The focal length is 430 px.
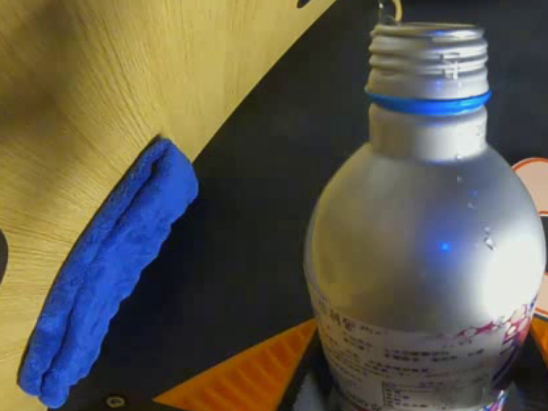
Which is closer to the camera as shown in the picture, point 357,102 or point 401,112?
point 401,112

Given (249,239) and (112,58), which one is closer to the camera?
(112,58)

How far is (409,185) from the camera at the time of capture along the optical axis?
79 millimetres

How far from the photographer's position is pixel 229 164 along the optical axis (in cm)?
50.6

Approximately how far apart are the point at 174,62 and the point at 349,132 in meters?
0.292

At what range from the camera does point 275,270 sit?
46.5 centimetres

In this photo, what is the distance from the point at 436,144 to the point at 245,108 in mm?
477

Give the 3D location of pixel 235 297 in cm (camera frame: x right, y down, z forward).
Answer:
(-4.7, 11.3, 45.5)

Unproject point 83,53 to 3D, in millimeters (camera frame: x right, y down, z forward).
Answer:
(-104, -78, 188)

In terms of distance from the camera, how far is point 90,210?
31.4cm

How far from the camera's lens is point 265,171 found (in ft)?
1.661

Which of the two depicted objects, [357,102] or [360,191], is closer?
[360,191]

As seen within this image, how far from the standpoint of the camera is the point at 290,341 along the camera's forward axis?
12.9 centimetres

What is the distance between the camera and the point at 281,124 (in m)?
0.527

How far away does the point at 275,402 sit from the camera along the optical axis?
97 millimetres

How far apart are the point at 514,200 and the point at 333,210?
3.9 centimetres

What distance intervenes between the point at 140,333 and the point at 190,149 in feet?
0.797

